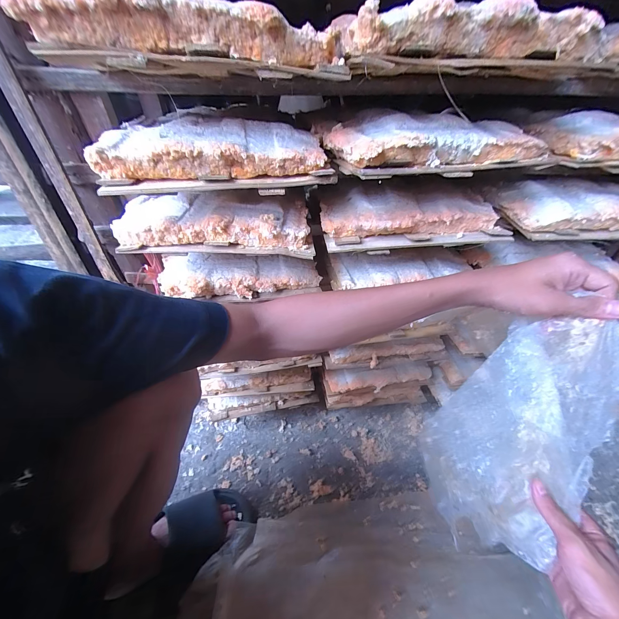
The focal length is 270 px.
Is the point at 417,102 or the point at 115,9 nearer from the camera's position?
the point at 115,9

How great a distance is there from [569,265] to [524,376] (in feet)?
0.373

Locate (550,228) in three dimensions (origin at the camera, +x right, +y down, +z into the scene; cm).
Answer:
(30.1, -10.1, 34.3)

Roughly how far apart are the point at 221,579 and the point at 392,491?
32.8cm

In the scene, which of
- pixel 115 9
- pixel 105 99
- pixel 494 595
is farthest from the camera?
pixel 494 595

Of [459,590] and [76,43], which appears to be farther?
[459,590]

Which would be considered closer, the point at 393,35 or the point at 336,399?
the point at 393,35

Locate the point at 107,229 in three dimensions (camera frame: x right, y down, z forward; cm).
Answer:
(-26.9, -10.6, 36.6)

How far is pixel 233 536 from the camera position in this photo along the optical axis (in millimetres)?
461

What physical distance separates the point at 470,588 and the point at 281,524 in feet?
1.012

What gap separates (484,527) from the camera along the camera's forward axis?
30.9 cm

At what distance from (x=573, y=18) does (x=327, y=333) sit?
0.319 metres

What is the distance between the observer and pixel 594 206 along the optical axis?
13.40 inches

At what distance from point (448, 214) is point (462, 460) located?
12.54 inches

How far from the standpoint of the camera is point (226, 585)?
1.312ft

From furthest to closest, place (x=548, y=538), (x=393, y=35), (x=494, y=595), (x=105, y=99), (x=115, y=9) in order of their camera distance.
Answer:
(x=494, y=595), (x=105, y=99), (x=548, y=538), (x=393, y=35), (x=115, y=9)

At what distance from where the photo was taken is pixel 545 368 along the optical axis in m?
0.268

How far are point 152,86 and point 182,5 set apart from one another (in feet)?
0.387

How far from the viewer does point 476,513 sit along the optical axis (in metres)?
0.319

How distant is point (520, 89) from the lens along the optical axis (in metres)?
0.311

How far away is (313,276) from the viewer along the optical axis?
41.2 cm

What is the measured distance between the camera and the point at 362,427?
65.6cm

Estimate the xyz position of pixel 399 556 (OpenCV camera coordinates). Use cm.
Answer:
(14.9, 41.0, 45.8)
